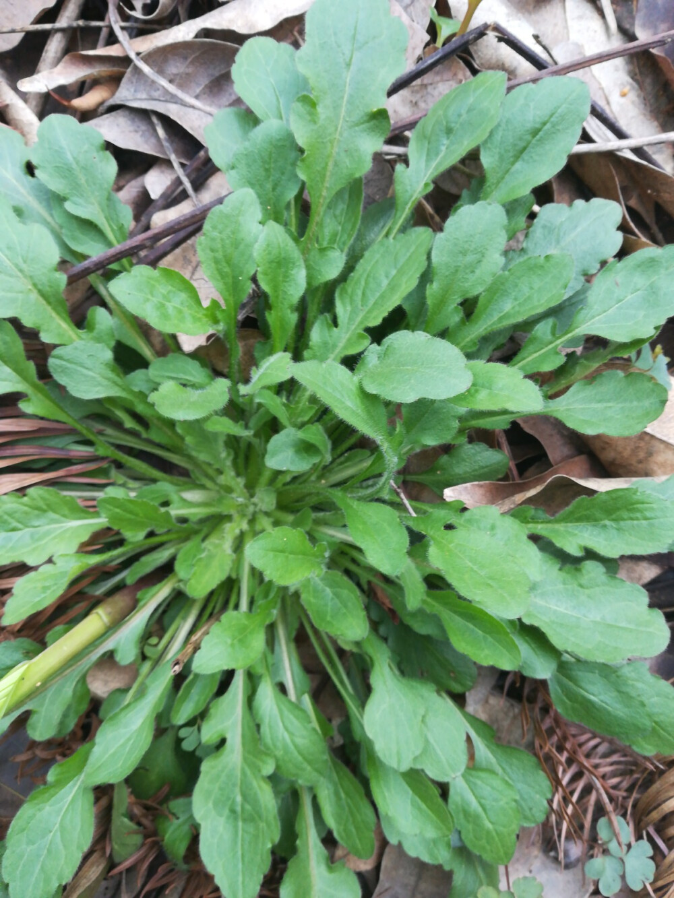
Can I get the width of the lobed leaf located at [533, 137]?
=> 2.2cm
